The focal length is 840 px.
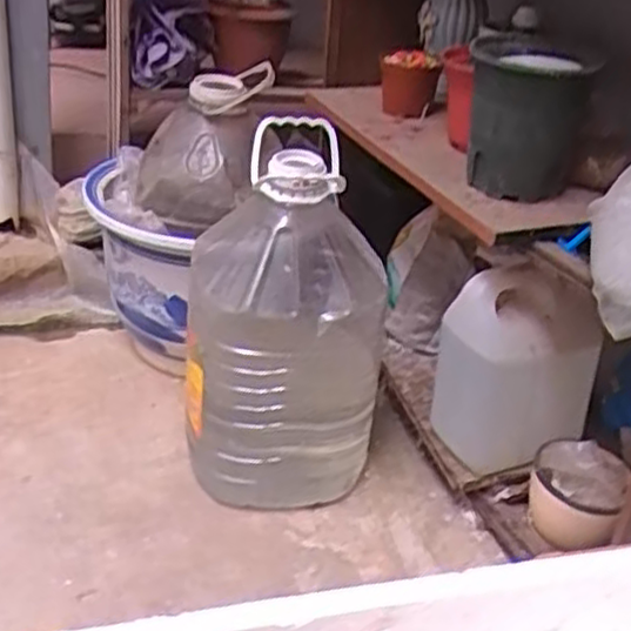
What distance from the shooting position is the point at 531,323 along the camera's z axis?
1050 millimetres

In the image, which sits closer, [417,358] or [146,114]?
[417,358]

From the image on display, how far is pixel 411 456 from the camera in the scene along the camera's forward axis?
1.278 m

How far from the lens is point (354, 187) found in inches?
52.76

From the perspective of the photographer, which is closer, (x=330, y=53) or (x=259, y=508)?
(x=259, y=508)

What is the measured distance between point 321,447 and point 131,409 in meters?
0.385

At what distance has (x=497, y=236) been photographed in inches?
37.43

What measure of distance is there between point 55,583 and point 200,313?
38.6 centimetres

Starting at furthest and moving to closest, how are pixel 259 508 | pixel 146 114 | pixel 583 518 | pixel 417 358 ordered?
1. pixel 146 114
2. pixel 417 358
3. pixel 259 508
4. pixel 583 518

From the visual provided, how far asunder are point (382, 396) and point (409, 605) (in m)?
0.669

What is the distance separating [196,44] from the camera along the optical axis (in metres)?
1.570

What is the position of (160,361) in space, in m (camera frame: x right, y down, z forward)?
(-0.274, 0.081, 1.480)

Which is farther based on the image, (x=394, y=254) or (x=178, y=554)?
(x=394, y=254)

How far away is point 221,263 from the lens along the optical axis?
42.32 inches

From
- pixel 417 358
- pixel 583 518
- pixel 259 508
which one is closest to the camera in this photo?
pixel 583 518

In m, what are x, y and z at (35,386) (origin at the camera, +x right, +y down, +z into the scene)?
(-0.461, 0.116, 1.382)

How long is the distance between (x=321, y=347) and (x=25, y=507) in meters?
0.471

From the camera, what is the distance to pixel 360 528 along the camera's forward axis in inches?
46.28

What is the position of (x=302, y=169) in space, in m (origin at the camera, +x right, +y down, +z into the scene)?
(-0.016, -0.180, 1.031)

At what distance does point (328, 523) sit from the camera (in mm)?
1183

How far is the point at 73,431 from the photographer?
1.313m

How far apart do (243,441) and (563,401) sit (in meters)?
0.427

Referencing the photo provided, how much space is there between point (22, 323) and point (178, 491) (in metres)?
0.546
